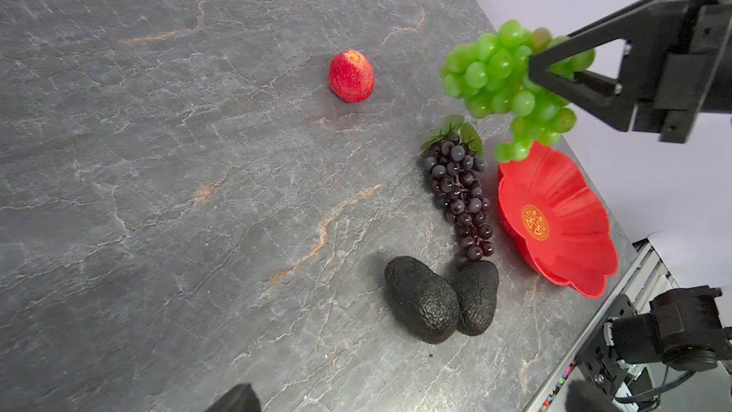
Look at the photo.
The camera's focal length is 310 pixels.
Operator: The leaf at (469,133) won't move. To reach it, does the red scalloped fruit bowl at (552,212) go up or down in the image?
A) down
B) up
Robot: B
Operator: Which way, left or right, should the red scalloped fruit bowl at (552,212) be dragged across the image to reach the red apple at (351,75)?
A) right
B) left
Robot: B
Operator: left or right: which way does the leaf go to reach the red apple?
A) right
B) left
Robot: B
Operator: vertically in the picture, does the red apple go down or up to reach the red scalloped fruit bowl at (552,212)?
A) up
B) down
Robot: B
